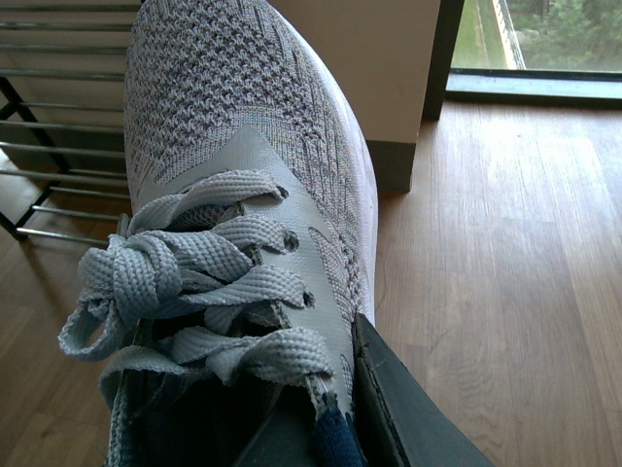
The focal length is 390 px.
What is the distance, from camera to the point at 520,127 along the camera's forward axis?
0.911 m

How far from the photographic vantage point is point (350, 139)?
127 mm

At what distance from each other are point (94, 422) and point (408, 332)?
19.61 inches

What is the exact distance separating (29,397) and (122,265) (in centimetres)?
72.1

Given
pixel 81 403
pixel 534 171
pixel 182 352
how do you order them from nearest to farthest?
pixel 182 352 → pixel 81 403 → pixel 534 171

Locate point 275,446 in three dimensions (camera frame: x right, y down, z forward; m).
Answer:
(-0.005, 0.031, 0.058)

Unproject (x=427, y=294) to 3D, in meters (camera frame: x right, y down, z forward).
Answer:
(0.192, 0.093, 0.640)

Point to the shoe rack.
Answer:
[53,96]

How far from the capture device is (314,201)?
0.100 meters

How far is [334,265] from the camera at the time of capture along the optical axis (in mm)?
89

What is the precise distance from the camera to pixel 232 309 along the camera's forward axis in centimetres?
7.2

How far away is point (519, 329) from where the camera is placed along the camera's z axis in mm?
594

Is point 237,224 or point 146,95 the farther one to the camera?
point 146,95

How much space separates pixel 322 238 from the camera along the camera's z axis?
0.297 feet

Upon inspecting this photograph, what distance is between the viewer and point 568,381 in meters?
0.543

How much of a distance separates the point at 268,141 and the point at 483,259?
2.144 ft

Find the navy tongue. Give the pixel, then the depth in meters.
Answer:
[335, 439], 0.059 meters

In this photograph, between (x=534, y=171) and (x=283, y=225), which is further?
(x=534, y=171)

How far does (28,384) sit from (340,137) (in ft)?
2.412
